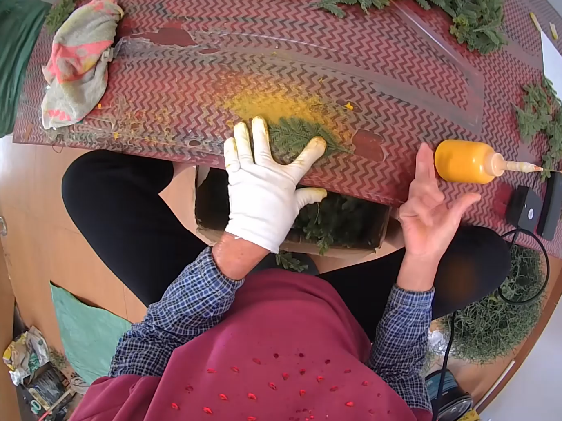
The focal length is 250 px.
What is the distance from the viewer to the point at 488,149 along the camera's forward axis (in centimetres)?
23.6

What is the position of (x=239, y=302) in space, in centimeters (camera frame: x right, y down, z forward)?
(-5.7, 12.6, 32.7)

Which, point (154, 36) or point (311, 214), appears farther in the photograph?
point (311, 214)

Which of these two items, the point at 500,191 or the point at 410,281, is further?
the point at 500,191

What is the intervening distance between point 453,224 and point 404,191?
3.65 inches

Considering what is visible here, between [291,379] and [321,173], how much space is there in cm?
25.9

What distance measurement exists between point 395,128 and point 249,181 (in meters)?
0.222

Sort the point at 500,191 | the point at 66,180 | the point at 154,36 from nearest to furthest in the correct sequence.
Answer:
the point at 66,180, the point at 154,36, the point at 500,191

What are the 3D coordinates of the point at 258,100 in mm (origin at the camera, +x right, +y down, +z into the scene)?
(-31, -152, 322)

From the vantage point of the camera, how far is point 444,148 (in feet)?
0.972

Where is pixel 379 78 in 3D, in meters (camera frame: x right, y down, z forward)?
(0.143, -0.194, 0.311)

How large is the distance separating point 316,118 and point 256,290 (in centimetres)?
25.5

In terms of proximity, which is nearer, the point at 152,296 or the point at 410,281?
the point at 410,281

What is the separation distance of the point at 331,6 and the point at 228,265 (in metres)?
0.393

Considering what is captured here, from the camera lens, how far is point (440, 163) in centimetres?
30.9

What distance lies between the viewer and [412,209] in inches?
11.21

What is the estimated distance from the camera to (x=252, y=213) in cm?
28.4

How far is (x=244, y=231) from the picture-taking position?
276mm

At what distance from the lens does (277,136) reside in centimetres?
32.5

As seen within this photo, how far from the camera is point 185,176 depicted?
0.743m

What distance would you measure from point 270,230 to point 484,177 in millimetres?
284

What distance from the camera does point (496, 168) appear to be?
0.214 meters

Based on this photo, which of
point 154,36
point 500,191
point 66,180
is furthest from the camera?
point 500,191
